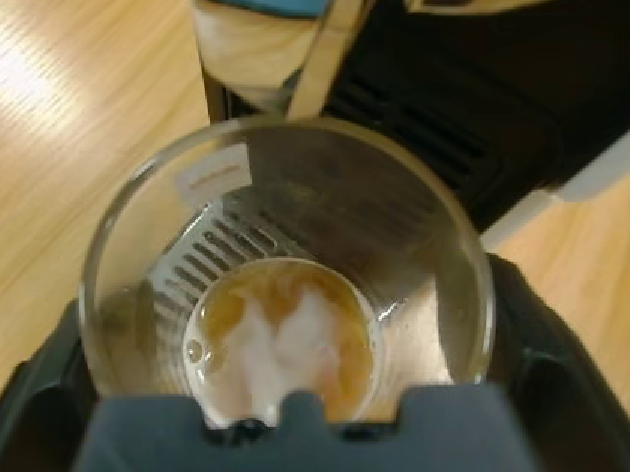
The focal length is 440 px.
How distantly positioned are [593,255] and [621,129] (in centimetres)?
17.0

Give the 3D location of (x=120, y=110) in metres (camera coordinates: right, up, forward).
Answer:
(-0.093, 0.060, 0.218)

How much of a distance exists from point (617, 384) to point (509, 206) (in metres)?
0.145

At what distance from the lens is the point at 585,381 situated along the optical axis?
0.244 feet

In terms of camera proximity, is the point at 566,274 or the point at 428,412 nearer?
the point at 428,412

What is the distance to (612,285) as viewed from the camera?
8.38 inches

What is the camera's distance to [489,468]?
4.6 cm

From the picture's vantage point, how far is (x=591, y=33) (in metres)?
0.063

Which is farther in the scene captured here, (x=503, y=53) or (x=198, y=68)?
(x=198, y=68)

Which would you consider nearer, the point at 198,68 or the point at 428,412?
the point at 428,412

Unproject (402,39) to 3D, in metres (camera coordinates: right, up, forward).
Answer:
(0.014, 0.031, 0.079)

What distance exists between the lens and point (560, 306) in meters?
0.205

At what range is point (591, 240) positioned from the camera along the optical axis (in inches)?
8.74

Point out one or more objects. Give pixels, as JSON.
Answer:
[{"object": "clear glass", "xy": [288, 267]}]

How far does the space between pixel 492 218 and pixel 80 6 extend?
0.239 meters

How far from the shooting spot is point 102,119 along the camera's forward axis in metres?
0.215

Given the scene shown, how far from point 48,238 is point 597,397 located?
19.8 cm

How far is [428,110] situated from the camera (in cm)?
9.0
